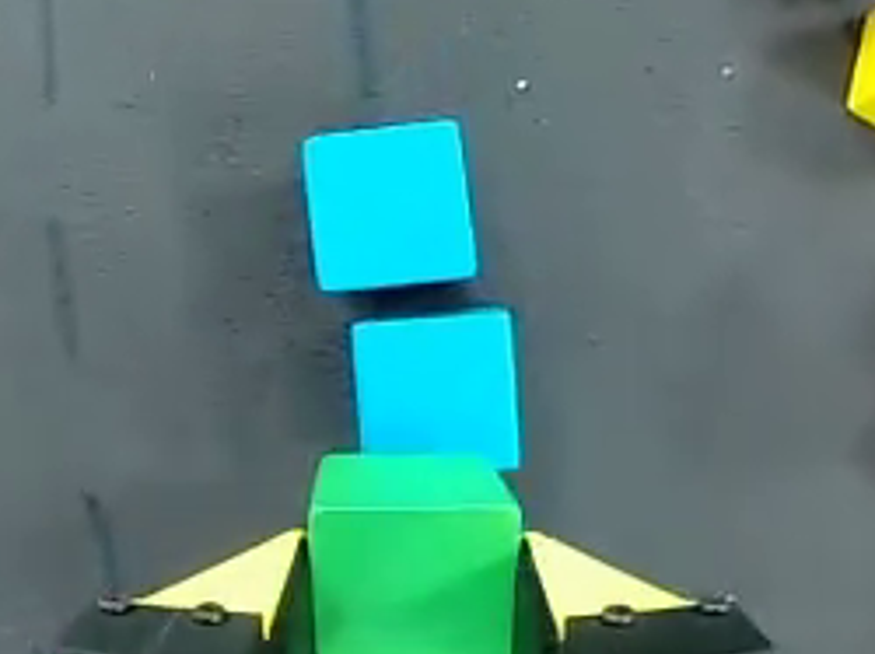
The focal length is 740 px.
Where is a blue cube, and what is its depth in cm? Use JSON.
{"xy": [390, 194], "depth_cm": 13.6}
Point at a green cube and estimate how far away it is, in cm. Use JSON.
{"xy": [414, 529], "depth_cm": 9.6}
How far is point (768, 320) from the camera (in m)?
0.160
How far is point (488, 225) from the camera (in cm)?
16.4
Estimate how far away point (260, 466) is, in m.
0.164
